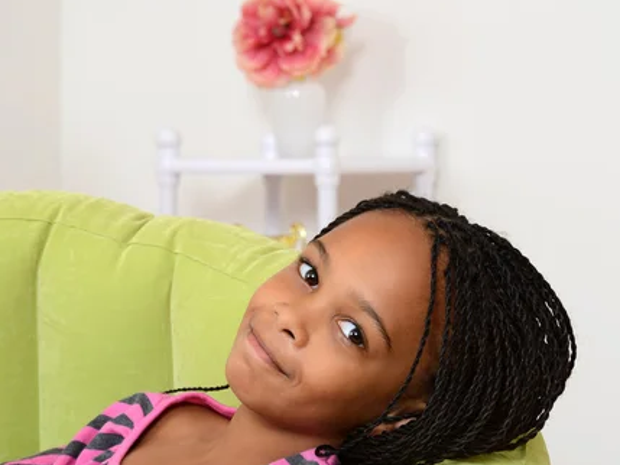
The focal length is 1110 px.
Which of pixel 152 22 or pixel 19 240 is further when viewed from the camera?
pixel 152 22

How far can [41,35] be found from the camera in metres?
2.52

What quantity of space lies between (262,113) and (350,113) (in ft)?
0.73

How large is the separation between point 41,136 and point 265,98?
0.60 m

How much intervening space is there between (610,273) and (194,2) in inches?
41.8

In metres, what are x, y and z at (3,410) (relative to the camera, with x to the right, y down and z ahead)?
(-0.40, 0.23, 1.43)

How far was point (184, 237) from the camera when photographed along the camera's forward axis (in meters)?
1.39

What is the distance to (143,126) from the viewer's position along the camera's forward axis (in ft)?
8.07

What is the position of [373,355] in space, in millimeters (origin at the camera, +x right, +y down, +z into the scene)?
(53, 104, 936)

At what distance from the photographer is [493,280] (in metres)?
0.97

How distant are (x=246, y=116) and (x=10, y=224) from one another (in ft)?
3.01

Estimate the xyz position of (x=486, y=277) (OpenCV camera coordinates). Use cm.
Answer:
(15, 4, 96)

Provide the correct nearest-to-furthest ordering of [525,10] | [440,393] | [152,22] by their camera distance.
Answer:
[440,393], [525,10], [152,22]

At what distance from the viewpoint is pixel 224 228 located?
4.61ft

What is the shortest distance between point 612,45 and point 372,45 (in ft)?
1.56

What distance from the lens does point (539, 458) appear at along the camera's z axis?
1046 millimetres

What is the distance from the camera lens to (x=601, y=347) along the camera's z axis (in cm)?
184

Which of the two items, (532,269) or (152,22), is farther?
(152,22)

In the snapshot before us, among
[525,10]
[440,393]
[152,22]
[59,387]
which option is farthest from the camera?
[152,22]

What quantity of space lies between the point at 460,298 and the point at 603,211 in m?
0.94

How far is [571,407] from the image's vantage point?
74.4 inches

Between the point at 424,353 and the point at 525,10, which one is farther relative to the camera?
the point at 525,10

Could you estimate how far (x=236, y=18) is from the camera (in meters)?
2.28
